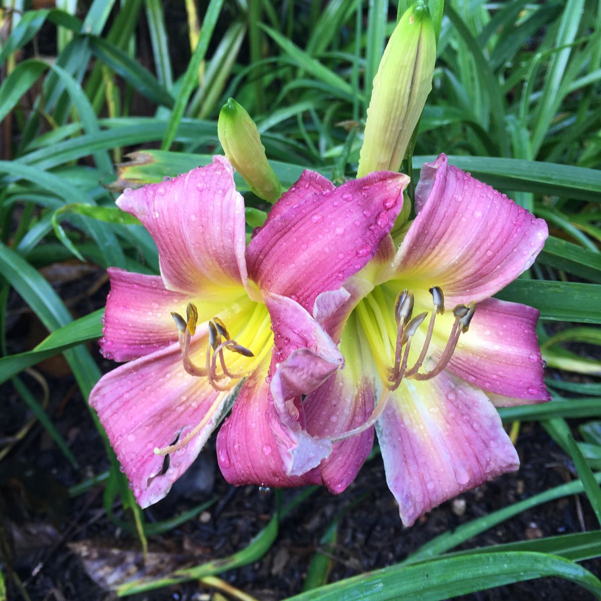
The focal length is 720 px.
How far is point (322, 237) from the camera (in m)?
0.24
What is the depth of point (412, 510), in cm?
26.3
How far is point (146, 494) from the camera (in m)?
0.27
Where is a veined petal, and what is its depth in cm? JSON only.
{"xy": [297, 380], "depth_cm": 22.4}
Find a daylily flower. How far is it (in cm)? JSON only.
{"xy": [432, 349], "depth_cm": 28.8}
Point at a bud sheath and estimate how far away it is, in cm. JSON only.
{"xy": [399, 91], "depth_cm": 24.4}
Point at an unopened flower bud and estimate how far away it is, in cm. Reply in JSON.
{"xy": [247, 151], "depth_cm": 27.1}
